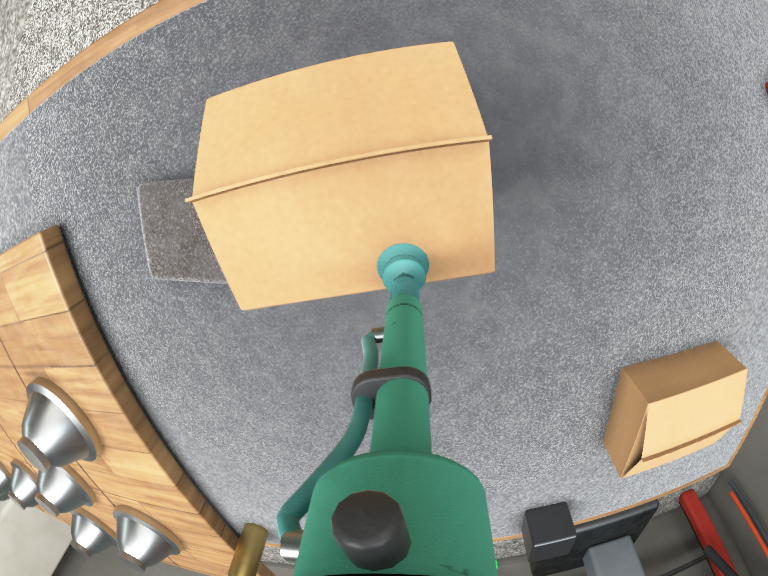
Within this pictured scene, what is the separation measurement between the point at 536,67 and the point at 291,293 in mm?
442

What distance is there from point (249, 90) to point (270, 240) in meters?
0.11

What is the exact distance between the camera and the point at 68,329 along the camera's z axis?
0.56 meters

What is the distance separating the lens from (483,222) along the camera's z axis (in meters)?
0.21

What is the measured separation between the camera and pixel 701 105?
387mm

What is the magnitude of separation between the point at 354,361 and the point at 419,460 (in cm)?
55.2

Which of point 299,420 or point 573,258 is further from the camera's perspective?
point 299,420

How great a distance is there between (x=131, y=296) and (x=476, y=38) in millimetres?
733

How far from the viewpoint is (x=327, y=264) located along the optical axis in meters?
0.23

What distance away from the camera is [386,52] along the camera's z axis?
20.5 centimetres

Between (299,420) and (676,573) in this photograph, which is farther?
(676,573)

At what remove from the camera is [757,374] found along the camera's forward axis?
597 millimetres

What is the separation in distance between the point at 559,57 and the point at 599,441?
76.9cm

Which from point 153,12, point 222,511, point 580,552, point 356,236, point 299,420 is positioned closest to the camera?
point 356,236

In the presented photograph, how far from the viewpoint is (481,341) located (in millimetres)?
583

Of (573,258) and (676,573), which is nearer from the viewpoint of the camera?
(573,258)

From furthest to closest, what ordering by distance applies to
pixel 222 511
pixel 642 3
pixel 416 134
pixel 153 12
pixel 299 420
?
pixel 222 511 → pixel 299 420 → pixel 153 12 → pixel 642 3 → pixel 416 134

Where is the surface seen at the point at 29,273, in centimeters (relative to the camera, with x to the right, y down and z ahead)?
(-74.6, -3.1, 50.8)

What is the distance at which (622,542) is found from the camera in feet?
4.85

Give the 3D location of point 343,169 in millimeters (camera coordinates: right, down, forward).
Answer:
(-22, -65, 191)

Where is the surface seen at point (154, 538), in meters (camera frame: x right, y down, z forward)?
(-0.752, 0.821, 0.827)

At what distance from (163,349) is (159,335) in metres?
0.03

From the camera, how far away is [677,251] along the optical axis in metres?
0.49
